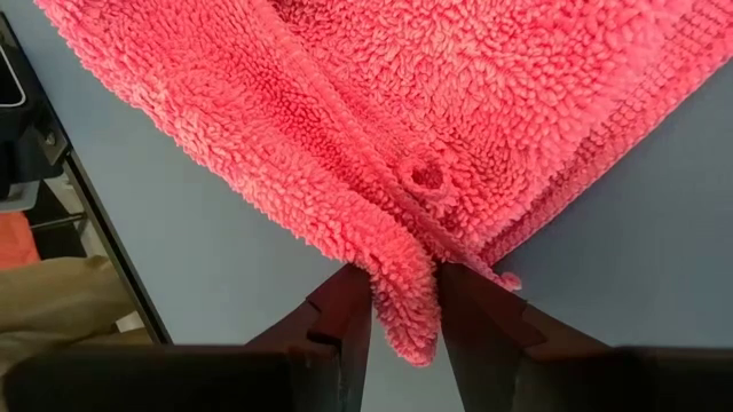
### What distance separates point (659, 232) from the camera?
A: 3.4 inches
B: 7.3 inches
C: 15.5 inches
D: 1.6 inches
A: 3.4 inches

### What's the range from the camera to point (110, 239)?
A: 7.6 inches
B: 15.1 inches
A: 7.6 inches

### Point (364, 113) vs point (496, 301), which is nearer the lens?
A: point (496, 301)
B: point (364, 113)
A: point (496, 301)

### Measure how far point (110, 239) and point (601, 307) are from each other.
A: 2.8 inches
B: 8.6 inches
C: 4.9 inches
B: 8.6 inches

### Is it more than 6 inches from the camera to point (601, 307)?
A: No
B: Yes
A: No

### Find the real distance, not the image one, between point (448, 287) and point (364, 113).
A: 0.5 inches
B: 1.0 inches
C: 2.0 inches
C: 2.0 inches

### What depth would a depth sensor at the camera report for point (298, 185)?
A: 1.7 inches
B: 3.5 inches
C: 15.8 inches
D: 7.5 inches
B: 3.5 inches

